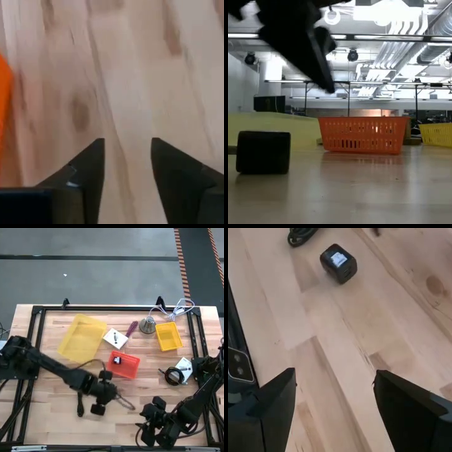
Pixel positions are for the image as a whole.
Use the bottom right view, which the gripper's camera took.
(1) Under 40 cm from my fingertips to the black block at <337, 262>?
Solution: yep
